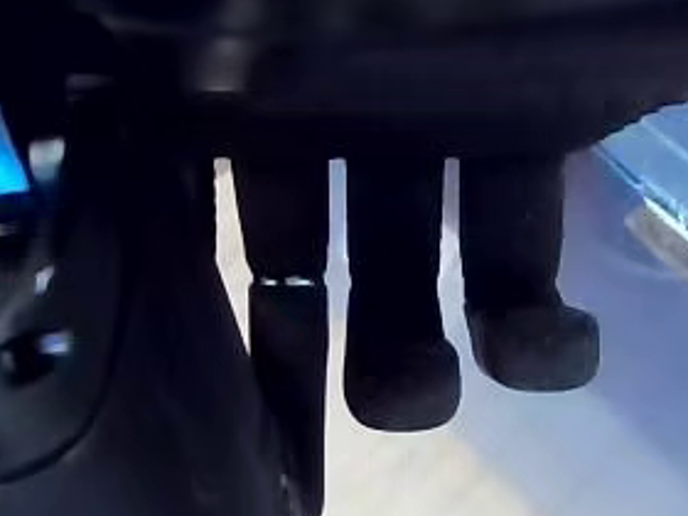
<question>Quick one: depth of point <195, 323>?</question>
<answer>7.1 centimeters</answer>
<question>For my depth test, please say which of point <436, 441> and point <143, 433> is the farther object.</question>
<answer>point <436, 441></answer>
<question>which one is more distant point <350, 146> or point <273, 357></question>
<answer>point <273, 357></answer>
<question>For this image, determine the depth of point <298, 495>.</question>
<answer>11.7 centimeters</answer>
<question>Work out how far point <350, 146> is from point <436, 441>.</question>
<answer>36.0 centimeters</answer>
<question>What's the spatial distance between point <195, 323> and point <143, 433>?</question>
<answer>1.3 centimeters</answer>
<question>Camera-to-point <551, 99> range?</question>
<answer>6.9 centimeters</answer>
